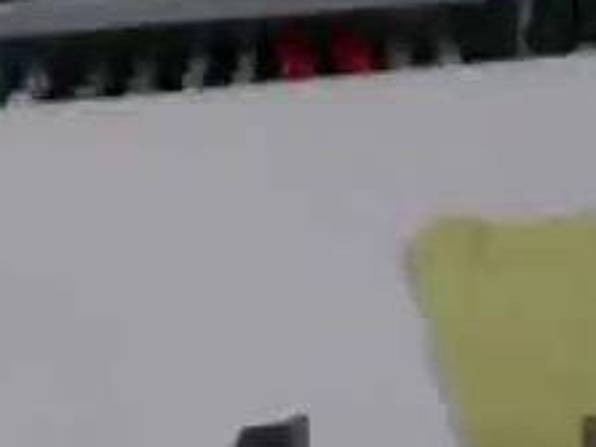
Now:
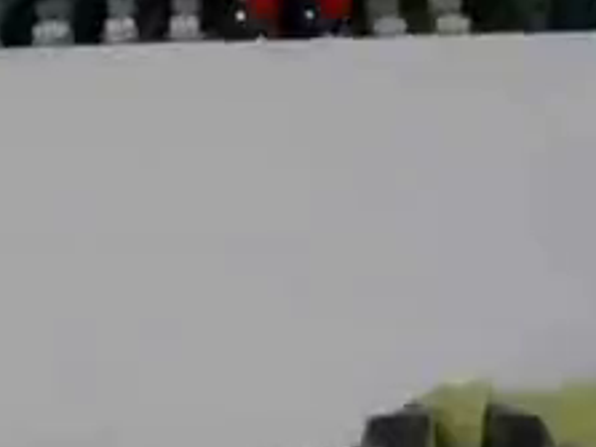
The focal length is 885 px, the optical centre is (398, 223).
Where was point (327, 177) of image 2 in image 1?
[379, 133]
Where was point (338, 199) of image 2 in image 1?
[386, 142]
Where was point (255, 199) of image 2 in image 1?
[340, 145]
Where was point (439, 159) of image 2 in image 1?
[442, 120]
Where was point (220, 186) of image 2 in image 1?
[319, 141]
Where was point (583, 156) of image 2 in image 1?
[525, 112]
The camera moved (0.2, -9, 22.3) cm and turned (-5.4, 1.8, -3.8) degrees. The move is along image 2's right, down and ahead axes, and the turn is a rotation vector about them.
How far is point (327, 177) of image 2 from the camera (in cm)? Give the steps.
In image 1: (379, 133)
Lens distortion: small
Without the rotation = (379, 133) rotated by (5.4, -1.8, 3.8) degrees = (360, 46)
Parallax in y = 46 - 177 = -131 px
Pixels from centre = 46 - 223 = -177 px
Depth = (focal length * move down - pixels from centre * move ahead) / parallax = (885 * (-9) - (-177) * 22.3) / (-131) = (-7965 - (-3947.1)) / (-131) = -4017.9 / (-131) = 30.7 cm
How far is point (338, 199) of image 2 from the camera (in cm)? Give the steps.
In image 1: (386, 142)
Lens distortion: small
Without the rotation = (386, 142) rotated by (5.4, -1.8, 3.8) degrees = (366, 55)
Parallax in y = 55 - 199 = -144 px
Pixels from centre = 55 - 223 = -168 px
Depth = (focal length * move down - pixels from centre * move ahead) / parallax = (885 * (-9) - (-168) * 22.3) / (-144) = (-7965 - (-3746.4)) / (-144) = -4218.6 / (-144) = 29.3 cm
